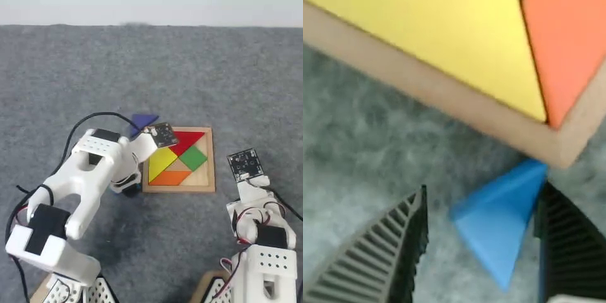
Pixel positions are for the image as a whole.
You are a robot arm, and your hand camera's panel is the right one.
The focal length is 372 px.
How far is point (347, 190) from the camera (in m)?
0.12
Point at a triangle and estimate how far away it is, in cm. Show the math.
Pixel: (497, 220)
Edge pixels: (458, 204), (526, 227)
Apparent size = sqrt((526 - 458)**2 + (227 - 204)**2) = 72 px
Actual size ~ 2.2 cm
Distance = focal length * actual size / apparent size = 372 * 2.2 / 72 = 11.4 cm
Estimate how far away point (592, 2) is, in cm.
8.9
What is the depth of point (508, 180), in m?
0.11
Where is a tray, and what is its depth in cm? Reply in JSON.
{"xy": [404, 86], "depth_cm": 9.6}
